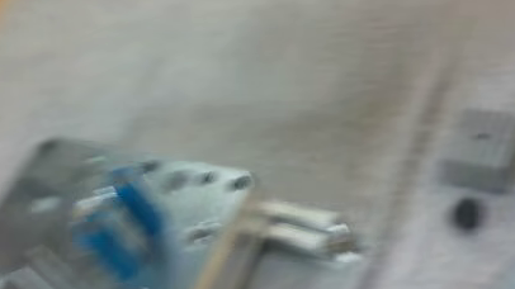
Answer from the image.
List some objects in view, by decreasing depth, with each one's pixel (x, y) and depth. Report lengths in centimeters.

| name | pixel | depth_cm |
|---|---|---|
| black plastic part | [468, 214] | 44.4 |
| blue plastic part | [130, 194] | 42.4 |
| blue plastic part | [109, 251] | 41.8 |

